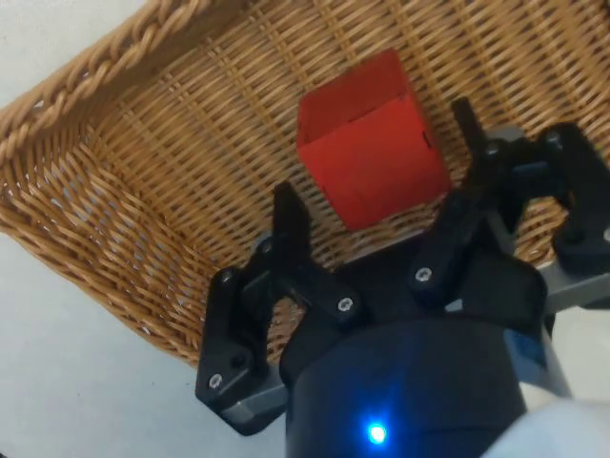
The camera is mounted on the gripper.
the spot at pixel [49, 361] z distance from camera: 16.9 in
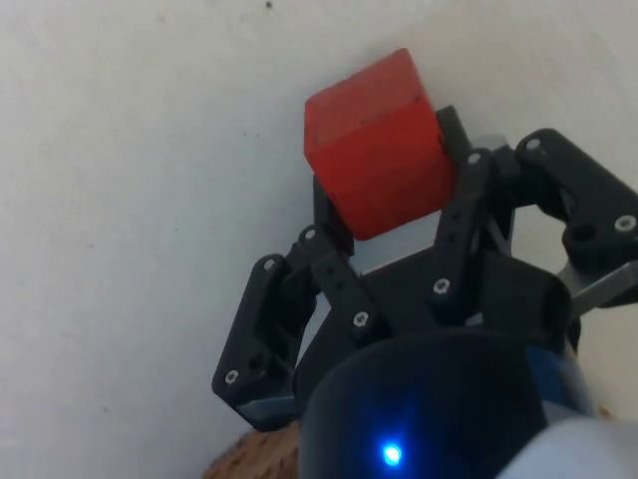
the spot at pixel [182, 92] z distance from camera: 11.5 in
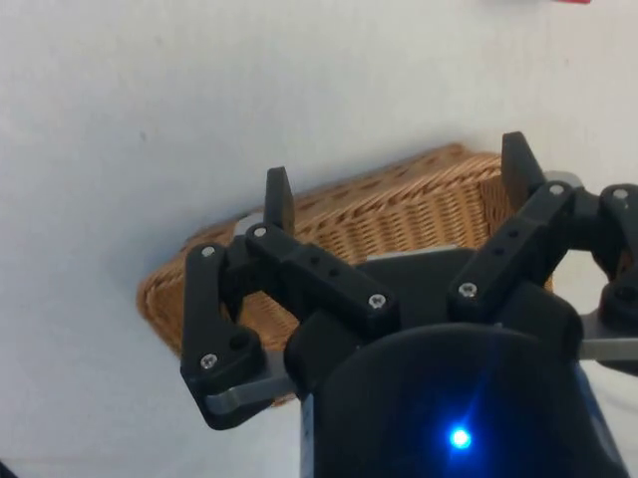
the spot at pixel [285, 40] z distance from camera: 15.6 in
